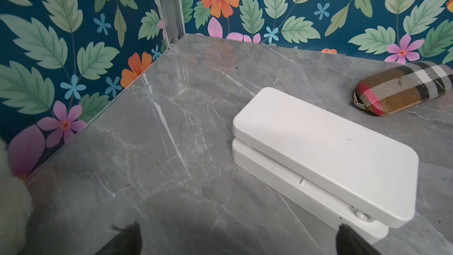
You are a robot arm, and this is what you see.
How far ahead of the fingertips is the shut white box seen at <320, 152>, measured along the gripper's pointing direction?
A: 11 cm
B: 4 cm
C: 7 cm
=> C
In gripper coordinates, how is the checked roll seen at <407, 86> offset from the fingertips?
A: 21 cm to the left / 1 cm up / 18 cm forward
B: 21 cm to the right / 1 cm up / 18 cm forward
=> B
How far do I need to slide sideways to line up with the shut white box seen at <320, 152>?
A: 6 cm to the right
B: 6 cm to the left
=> A
